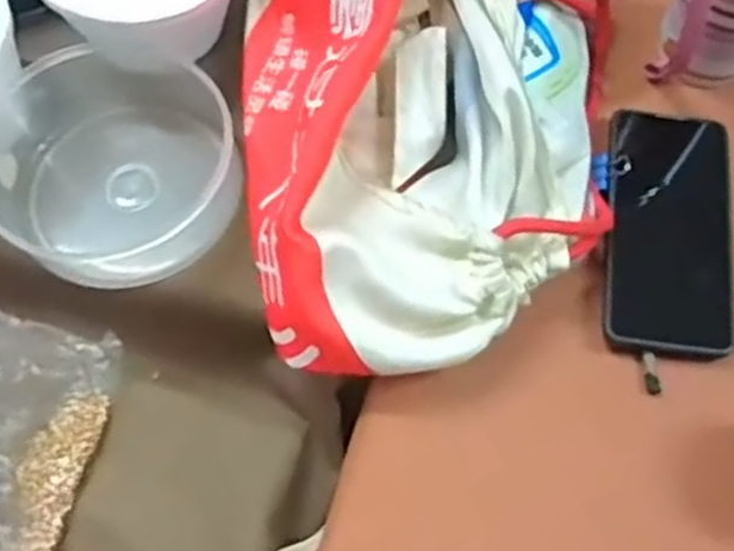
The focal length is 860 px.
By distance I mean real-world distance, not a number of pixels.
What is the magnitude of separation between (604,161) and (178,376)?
0.30m

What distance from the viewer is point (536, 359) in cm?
49.9

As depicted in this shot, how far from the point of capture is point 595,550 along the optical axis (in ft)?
1.53

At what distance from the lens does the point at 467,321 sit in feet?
1.56

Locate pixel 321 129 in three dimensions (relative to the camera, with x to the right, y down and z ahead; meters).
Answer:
(-0.022, -0.076, 0.455)

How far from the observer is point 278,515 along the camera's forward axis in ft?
1.76

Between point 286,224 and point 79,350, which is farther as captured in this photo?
point 79,350

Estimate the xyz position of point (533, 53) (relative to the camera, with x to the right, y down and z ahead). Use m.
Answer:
(0.098, -0.130, 0.493)

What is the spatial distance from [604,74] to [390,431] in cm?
28.4

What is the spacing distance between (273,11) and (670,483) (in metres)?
0.36

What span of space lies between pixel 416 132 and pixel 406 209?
52 mm

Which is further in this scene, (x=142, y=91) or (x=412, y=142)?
(x=142, y=91)

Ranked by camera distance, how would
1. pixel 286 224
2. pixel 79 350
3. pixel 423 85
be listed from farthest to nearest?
1. pixel 79 350
2. pixel 423 85
3. pixel 286 224

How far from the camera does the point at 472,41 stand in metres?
0.48

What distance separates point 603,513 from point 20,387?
33.8 cm

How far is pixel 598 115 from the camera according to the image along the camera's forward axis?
0.56 meters

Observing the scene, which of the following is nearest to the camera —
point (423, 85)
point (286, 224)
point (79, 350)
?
point (286, 224)

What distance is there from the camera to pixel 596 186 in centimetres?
52.7

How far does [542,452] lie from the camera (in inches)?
18.92

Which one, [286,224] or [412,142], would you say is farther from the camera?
[412,142]

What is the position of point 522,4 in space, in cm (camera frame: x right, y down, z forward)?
(9.3, -15.9, 49.7)

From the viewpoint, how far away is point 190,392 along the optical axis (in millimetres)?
562

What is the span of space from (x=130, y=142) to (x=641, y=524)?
1.265 ft
